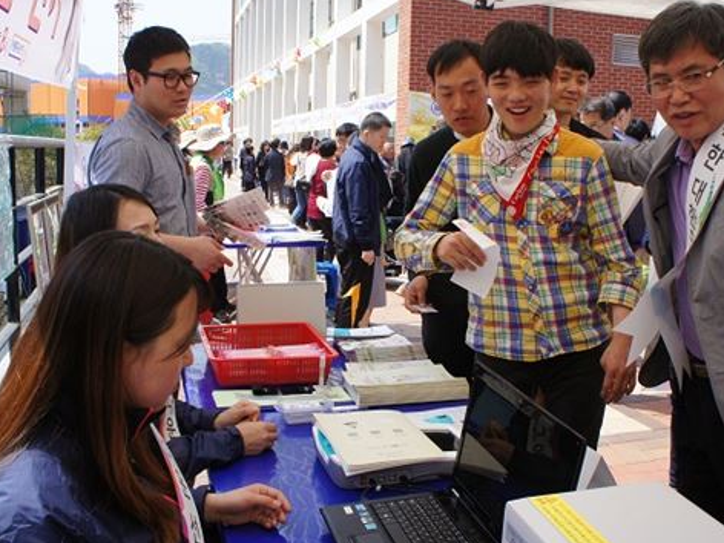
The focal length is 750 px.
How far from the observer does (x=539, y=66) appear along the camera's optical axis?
1945mm

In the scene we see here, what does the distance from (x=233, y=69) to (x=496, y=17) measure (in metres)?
43.1

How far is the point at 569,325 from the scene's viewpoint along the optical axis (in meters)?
1.95

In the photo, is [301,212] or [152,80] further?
[301,212]

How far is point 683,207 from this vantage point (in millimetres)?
1814

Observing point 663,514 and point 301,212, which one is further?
point 301,212

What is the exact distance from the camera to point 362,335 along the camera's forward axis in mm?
2932

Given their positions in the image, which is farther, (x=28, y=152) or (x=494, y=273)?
(x=28, y=152)

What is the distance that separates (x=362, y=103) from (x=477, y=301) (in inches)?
483

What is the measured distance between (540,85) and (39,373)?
56.3 inches

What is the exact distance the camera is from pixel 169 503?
1183mm

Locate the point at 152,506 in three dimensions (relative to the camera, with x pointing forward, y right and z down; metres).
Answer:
(1.14, -0.31, 0.35)

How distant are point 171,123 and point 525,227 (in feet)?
5.22

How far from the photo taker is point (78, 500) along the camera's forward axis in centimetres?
104

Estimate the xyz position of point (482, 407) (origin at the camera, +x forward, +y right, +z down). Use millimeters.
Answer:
(1533, 247, 278)

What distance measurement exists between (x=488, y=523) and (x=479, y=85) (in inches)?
65.6

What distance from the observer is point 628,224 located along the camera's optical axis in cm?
355

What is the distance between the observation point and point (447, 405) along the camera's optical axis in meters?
2.13

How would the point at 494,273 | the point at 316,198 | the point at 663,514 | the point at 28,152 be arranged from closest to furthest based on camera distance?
the point at 663,514 < the point at 494,273 < the point at 28,152 < the point at 316,198

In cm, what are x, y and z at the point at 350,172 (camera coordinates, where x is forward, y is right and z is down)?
(586, -9, -77)

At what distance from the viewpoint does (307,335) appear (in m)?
2.69

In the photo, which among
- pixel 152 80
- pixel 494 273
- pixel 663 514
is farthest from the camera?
pixel 152 80

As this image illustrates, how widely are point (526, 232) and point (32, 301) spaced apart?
2730 millimetres
